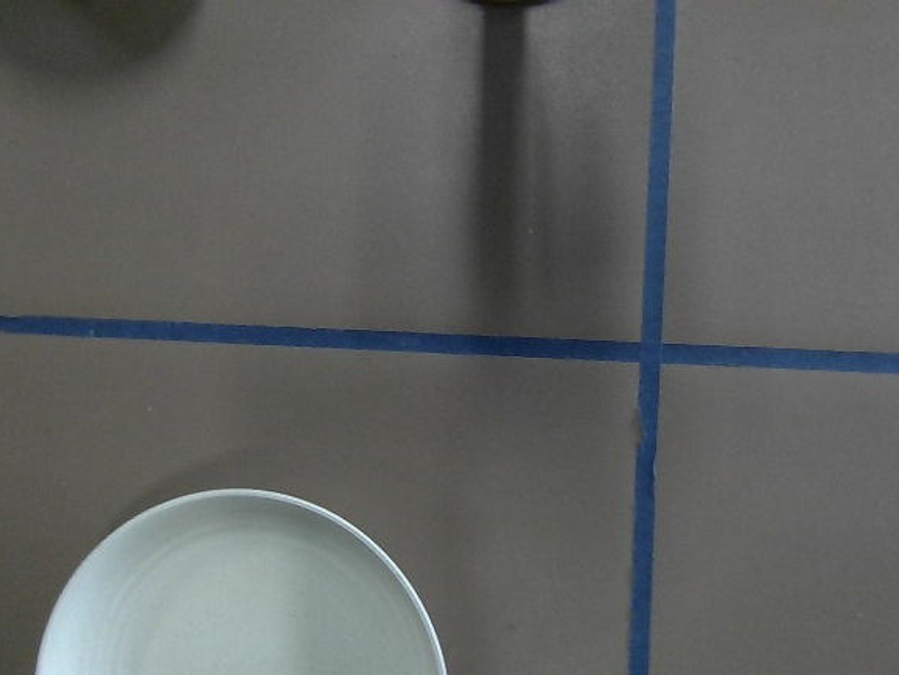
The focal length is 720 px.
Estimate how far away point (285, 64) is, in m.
0.374
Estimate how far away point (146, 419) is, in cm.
37.6
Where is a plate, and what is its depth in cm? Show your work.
Location: (240, 621)
Edges: (50, 617), (428, 617)
Span in pixels = 428 - 50 = 378 px
Real span: about 18.5 cm
Depth = focal length * real span / span in pixels = 720 * 18.5 / 378 = 35.2 cm
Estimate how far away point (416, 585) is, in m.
0.366
